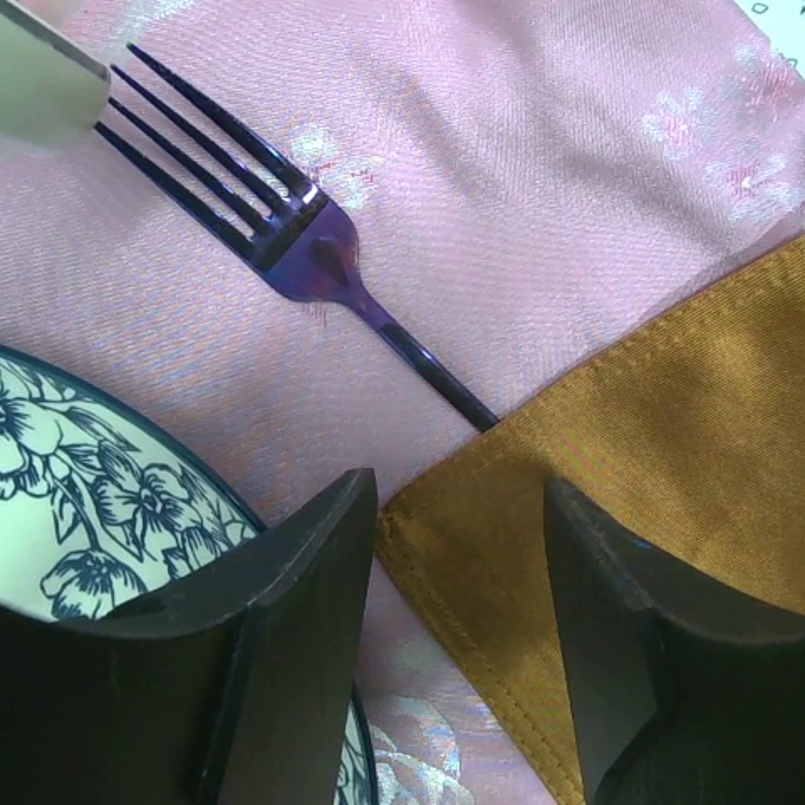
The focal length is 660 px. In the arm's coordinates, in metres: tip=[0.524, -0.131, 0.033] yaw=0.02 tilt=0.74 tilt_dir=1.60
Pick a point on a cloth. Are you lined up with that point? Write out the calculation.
Cloth: pixel (799, 431)
Going straight down, the gripper lands at: (457, 483)
Error right in the image ≈ 0.076 m
Error up in the image ≈ 0.013 m
Image right, in the arm's axes = (cos(yaw), sin(yaw)) = (cos(0.02), sin(0.02)) = (1.000, 0.020)
Image up, in the arm's axes = (-sin(yaw), cos(yaw)) = (-0.020, 1.000)
Move = error right × image right + error up × image up = 0.076 × (1.000, 0.020) + 0.013 × (-0.020, 1.000) = (0.076, 0.015) m
Goal = tip + move = (0.524, -0.131) + (0.076, 0.015) = (0.600, -0.116) m
Distance to move = √(0.076² + 0.015²) = 0.077 m
Lined up (within 0.02 m)? 0.077 ≥ 0.02, so no
